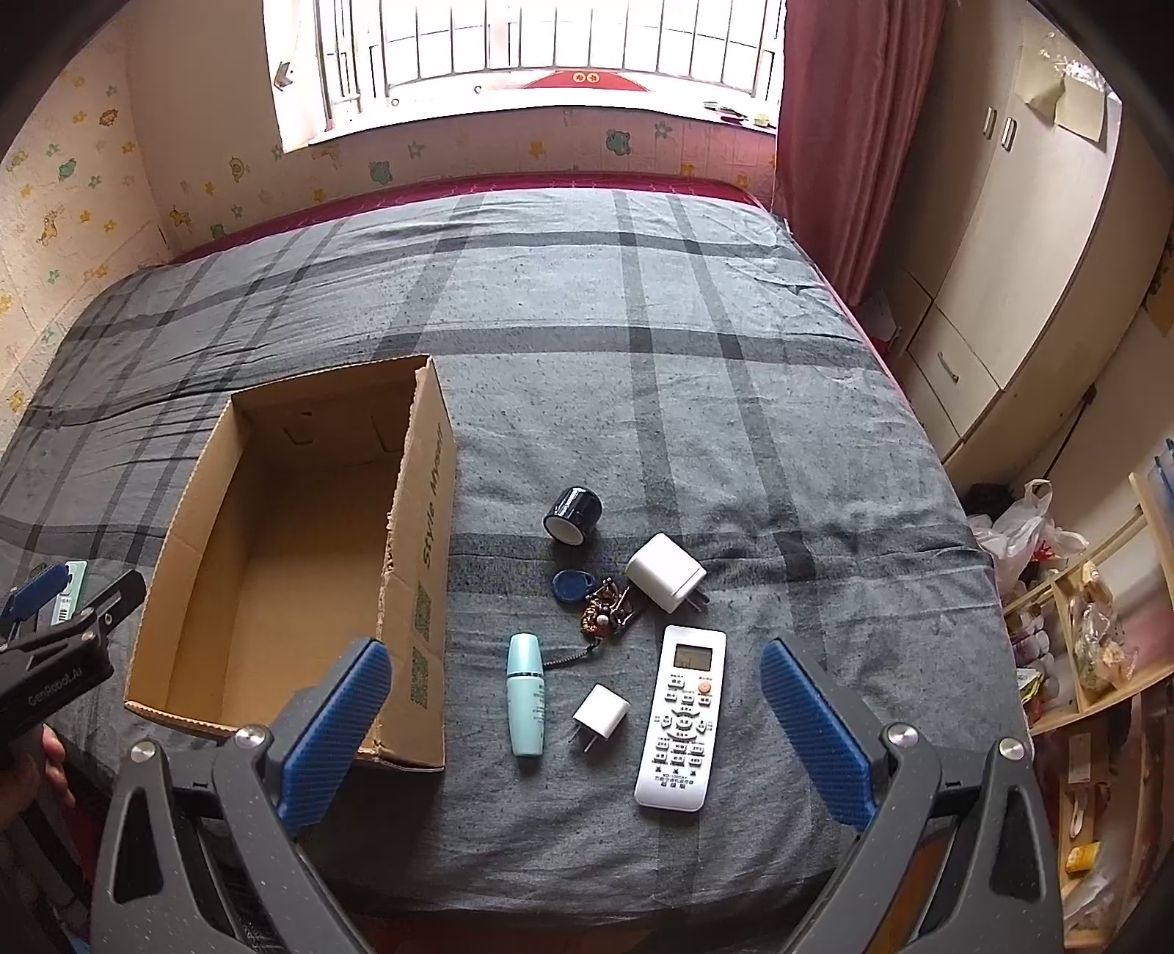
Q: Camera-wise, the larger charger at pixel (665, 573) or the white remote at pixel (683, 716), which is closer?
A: the white remote
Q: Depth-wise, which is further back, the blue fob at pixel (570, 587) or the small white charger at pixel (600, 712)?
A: the blue fob
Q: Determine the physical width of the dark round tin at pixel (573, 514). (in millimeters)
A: 38 mm
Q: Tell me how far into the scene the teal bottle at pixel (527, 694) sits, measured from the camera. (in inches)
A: 11.2 in
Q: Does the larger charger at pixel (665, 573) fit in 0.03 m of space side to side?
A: no
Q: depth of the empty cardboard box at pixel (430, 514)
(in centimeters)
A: 31.2 cm
